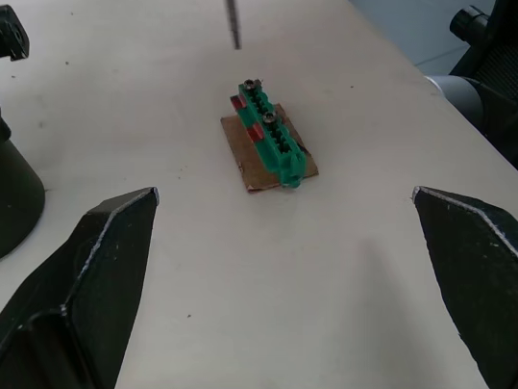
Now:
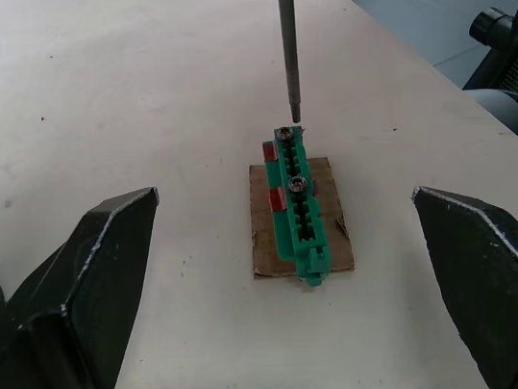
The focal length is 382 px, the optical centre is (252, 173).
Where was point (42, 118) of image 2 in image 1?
[67, 63]
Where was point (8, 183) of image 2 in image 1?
[40, 109]
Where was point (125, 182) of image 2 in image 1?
[138, 113]
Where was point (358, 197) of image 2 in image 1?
[320, 132]
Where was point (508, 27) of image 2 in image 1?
[484, 25]
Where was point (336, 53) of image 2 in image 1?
[316, 26]
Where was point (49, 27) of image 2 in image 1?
out of view
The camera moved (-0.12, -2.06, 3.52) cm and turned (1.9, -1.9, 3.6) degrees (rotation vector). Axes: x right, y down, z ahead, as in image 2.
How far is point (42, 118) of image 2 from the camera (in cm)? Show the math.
Match in image 1: (67, 63)
Lens distortion: small
Corrected for the turn = (67, 63) rotated by (-1.9, 1.9, -3.6) degrees = (78, 89)
Shift in x = 78 - 42 = 36 px
Pixels from centre = 78 - 252 = -174 px
Depth = (focal length * move right - pixels from centre * move ahead) / shift = (382 * (-0.12) - (-174) * 3.52) / 36 = (-45.84 - (-612.48)) / 36 = 566.64 / 36 = 15.7 cm
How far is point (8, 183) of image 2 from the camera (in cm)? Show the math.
Match in image 1: (40, 109)
Lens distortion: small
Corrected for the turn = (40, 109) rotated by (-1.9, 1.9, -3.6) degrees = (54, 136)
Shift in y = 136 - 183 = -47 px
Pixels from centre = 136 - 173 = -37 px
Depth = (focal length * move down - pixels from centre * move ahead) / shift = (382 * (-2.06) - (-37) * 3.52) / (-47) = (-786.92 - (-130.24)) / (-47) = -656.68 / (-47) = 14.0 cm
